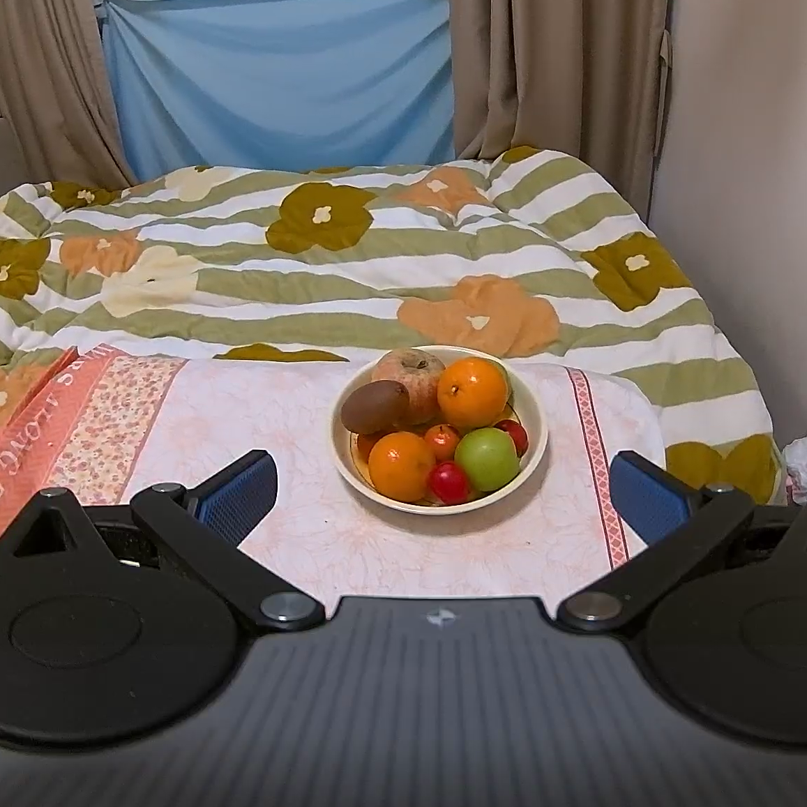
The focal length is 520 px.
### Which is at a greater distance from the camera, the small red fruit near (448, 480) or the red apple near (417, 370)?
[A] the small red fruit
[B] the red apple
B

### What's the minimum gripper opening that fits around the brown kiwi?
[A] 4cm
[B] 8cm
A

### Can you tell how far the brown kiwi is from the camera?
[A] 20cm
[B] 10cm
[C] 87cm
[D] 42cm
D

